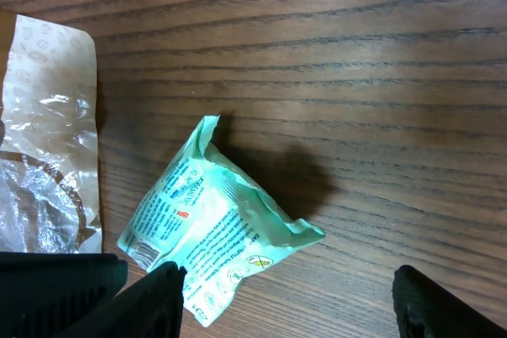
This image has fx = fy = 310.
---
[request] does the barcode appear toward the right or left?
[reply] left
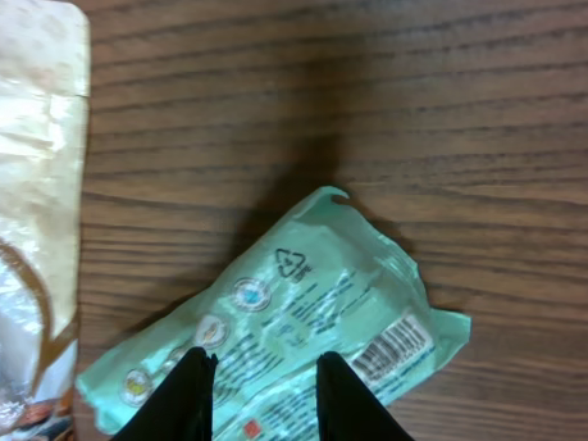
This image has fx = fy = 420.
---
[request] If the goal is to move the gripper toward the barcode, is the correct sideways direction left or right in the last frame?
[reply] right
